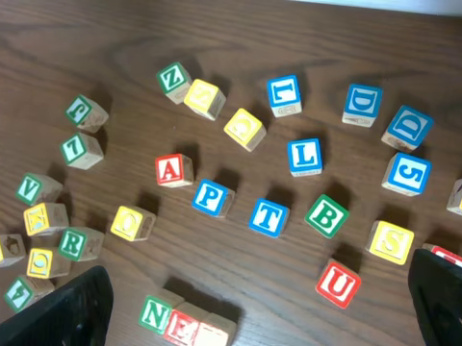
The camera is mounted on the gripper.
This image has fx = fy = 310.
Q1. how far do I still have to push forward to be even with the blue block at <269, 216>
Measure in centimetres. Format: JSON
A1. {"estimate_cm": 17.9}

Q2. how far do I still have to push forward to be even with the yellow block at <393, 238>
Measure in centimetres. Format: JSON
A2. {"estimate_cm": 14.9}

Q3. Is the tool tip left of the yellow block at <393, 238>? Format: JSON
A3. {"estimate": true}

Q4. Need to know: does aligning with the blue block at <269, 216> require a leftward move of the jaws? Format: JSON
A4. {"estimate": false}

